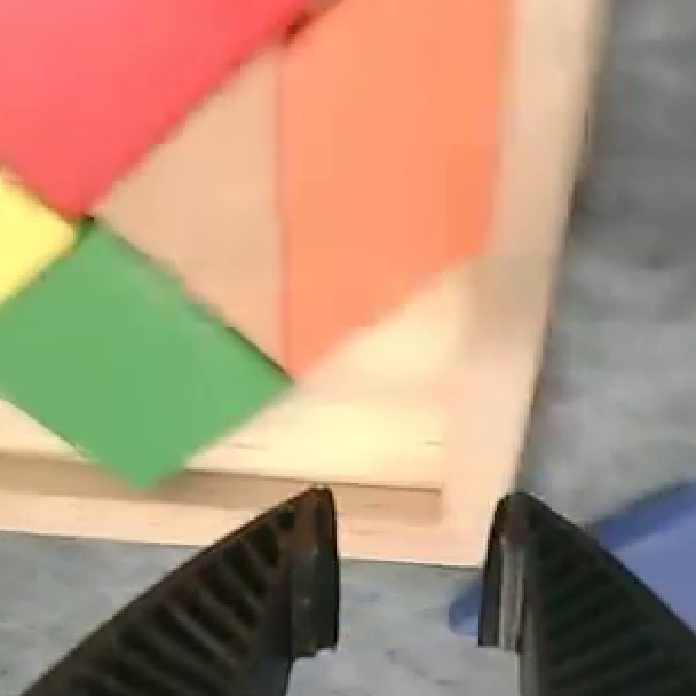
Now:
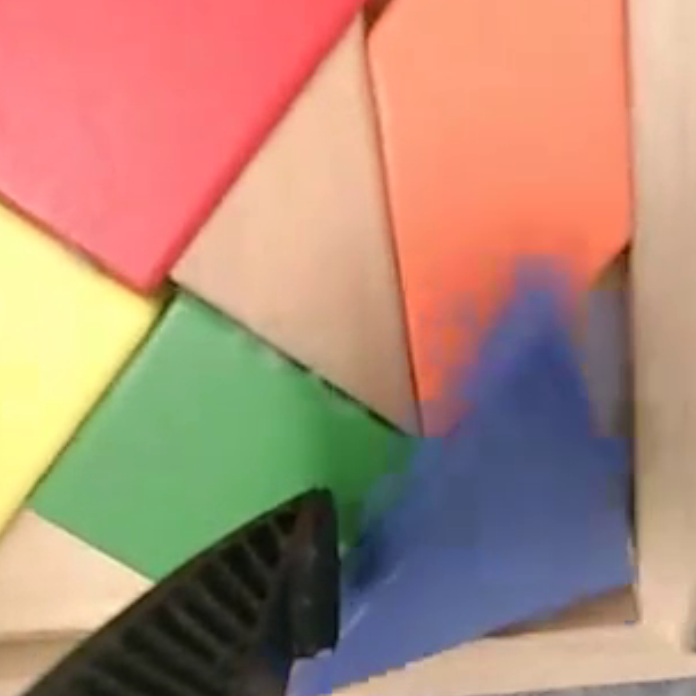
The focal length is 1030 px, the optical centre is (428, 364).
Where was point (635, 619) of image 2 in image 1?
[437, 521]
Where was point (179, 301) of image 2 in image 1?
[96, 230]
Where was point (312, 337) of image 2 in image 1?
[205, 282]
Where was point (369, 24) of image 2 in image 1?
[284, 49]
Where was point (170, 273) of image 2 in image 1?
[90, 207]
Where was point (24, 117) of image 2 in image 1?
out of view
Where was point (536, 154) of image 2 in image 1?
[410, 174]
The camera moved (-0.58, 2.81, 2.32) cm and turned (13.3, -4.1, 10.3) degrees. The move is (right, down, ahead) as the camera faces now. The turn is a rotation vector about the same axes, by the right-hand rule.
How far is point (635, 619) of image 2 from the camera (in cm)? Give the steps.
Match in image 1: (437, 521)
Lens distortion: small
Corrected for the turn = (437, 521) rotated by (-13.3, 4.1, -10.3) degrees = (566, 768)
Shift in y = 768 - 619 = 149 px
Pixels from centre = 768 - 364 = 404 px
Depth = (focal length * move down - pixels from centre * move ahead) / shift = (1030 * 2.81 - 404 * 2.32) / 149 = (2894.3 - 937.28) / 149 = 1957.02 / 149 = 13.1 cm
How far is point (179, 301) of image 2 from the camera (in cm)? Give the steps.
Match in image 1: (96, 230)
Lens distortion: small
Corrected for the turn = (96, 230) rotated by (-13.3, 4.1, -10.3) degrees = (178, 523)
Shift in y = 523 - 301 = 222 px
Pixels from centre = 523 - 364 = 159 px
Depth = (focal length * move down - pixels from centre * move ahead) / shift = (1030 * 2.81 - 159 * 2.32) / 222 = (2894.3 - 368.88) / 222 = 2525.42 / 222 = 11.4 cm
